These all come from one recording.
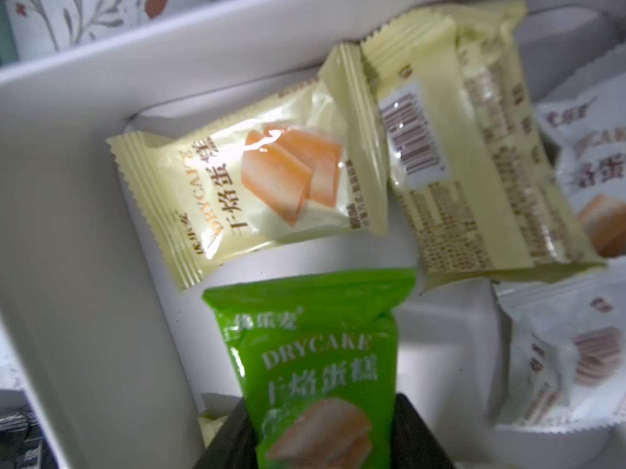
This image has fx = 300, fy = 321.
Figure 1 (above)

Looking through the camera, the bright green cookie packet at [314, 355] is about 6.7 cm away.
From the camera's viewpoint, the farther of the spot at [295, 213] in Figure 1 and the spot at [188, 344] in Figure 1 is the spot at [188, 344] in Figure 1.
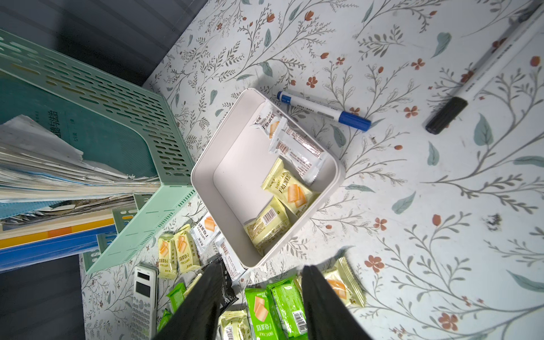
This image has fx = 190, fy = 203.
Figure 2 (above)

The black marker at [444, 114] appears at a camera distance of 20.7 cm.
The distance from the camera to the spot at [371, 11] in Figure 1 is 7.3 cm.
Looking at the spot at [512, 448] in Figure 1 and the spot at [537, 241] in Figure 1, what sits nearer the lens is the spot at [537, 241] in Figure 1.
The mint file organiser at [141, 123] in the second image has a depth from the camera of 37.3 cm.
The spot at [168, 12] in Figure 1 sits 10.7 cm from the camera.
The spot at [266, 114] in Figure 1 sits 9.4 cm from the camera.
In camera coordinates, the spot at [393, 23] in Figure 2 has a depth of 24.8 cm.
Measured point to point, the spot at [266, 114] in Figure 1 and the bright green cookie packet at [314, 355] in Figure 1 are 6.7 cm apart.
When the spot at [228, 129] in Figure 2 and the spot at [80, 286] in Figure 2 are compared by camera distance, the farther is the spot at [80, 286] in Figure 2.
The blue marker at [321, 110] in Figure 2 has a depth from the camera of 27.2 cm.
